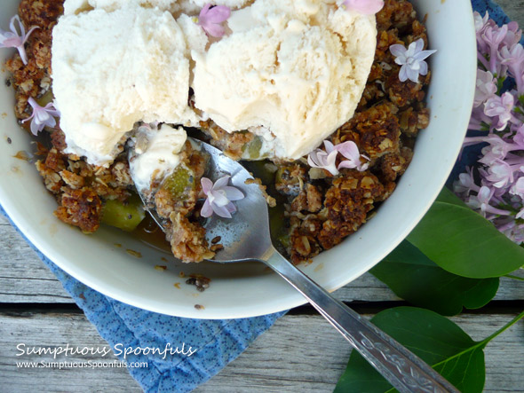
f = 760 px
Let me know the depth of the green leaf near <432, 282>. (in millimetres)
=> The camera is 314 mm from the green leaf near <432, 282>.
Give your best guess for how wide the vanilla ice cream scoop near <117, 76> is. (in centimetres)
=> My estimate is 5.4 cm.
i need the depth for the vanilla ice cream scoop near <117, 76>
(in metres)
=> Around 0.251 m.
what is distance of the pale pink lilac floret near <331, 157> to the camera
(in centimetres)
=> About 26.2 cm.
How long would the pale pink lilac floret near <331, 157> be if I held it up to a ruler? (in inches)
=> Approximately 0.8 in.
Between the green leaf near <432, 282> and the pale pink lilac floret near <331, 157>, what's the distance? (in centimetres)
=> I'd say 8.5 cm.
